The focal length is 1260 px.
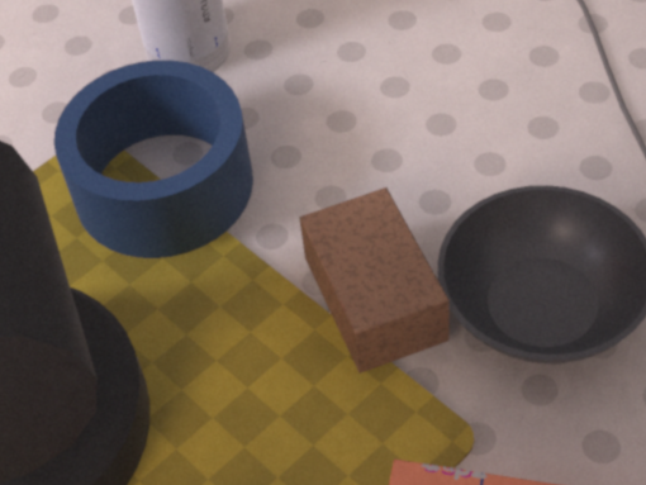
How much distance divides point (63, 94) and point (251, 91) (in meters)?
0.113

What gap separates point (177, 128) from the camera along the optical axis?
0.707m

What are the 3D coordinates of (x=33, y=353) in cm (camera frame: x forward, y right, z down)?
(46.8, -10.8, 4.2)

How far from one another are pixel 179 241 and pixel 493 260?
162 mm

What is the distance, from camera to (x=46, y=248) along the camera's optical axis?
0.513 meters

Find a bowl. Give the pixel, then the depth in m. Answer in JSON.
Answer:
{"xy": [547, 274], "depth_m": 0.632}

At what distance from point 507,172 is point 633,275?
0.335 ft

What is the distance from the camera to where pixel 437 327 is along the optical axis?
1.967 feet

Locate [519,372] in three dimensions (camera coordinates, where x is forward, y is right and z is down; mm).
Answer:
(603, 94, 63)

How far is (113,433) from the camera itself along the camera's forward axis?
556 mm

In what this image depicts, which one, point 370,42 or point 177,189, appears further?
point 370,42

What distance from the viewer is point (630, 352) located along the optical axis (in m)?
0.606

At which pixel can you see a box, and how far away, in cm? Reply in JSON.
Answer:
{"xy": [375, 280], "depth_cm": 59.5}

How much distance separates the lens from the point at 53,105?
0.738 meters

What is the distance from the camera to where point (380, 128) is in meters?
0.707

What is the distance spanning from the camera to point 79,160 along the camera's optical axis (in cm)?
64.0

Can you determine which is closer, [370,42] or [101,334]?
[101,334]

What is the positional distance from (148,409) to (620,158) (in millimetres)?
286
